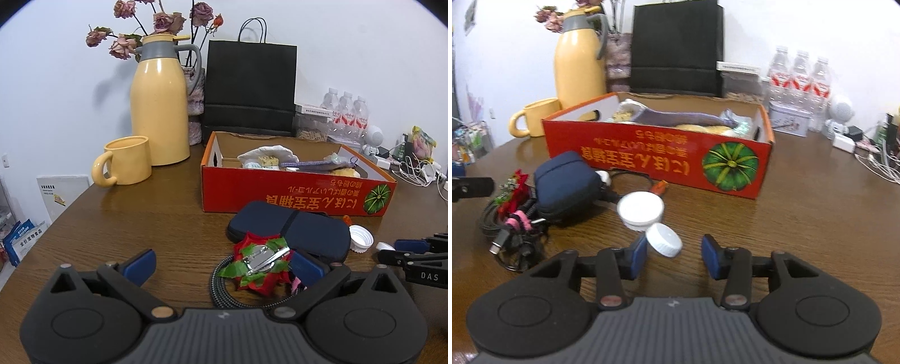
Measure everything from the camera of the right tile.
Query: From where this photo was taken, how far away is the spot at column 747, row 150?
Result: Around 206 millimetres.
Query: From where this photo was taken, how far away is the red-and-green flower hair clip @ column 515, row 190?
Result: Around 182 millimetres.
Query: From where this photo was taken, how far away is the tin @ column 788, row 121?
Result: Around 455 millimetres.
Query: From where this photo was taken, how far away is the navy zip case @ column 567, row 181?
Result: Around 190 millimetres.
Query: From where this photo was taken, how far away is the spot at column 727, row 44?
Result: Around 526 millimetres.
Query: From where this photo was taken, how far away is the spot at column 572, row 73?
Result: Around 436 millimetres.
